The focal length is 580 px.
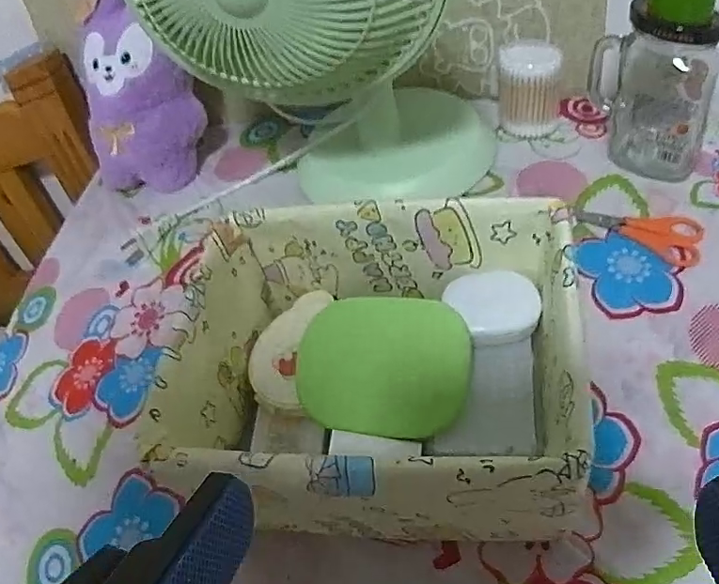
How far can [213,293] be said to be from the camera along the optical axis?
1.027 feet

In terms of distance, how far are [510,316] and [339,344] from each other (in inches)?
3.61

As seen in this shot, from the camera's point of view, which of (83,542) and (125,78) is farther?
(125,78)

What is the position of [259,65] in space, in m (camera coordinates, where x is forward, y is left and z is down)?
(0.332, 0.065, -0.137)

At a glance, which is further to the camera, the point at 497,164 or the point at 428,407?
the point at 497,164

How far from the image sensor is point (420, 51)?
0.329m

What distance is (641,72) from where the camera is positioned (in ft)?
1.200

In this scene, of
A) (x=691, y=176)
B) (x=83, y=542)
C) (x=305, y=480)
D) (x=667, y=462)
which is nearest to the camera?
(x=305, y=480)

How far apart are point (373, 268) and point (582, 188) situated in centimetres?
20.3

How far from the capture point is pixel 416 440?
0.909 feet

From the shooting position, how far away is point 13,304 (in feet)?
2.882

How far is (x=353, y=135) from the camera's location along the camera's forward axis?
492 mm

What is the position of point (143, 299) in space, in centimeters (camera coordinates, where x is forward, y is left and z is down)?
(45.5, 17.9, 0.4)

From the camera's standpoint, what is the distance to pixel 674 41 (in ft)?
1.079

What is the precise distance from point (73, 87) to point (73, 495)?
44.7 cm

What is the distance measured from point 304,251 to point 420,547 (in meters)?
0.179

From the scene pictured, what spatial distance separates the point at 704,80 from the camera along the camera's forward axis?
0.343 metres

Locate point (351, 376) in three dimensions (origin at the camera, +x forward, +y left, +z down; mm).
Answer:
(294, 4, 43)

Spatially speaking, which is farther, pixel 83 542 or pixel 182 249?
pixel 182 249

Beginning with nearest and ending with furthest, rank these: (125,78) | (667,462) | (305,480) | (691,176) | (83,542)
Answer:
(305,480) < (667,462) < (83,542) < (691,176) < (125,78)

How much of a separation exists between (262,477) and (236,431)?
10.1cm

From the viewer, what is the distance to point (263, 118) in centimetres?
59.8

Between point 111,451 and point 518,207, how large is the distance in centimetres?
30.5
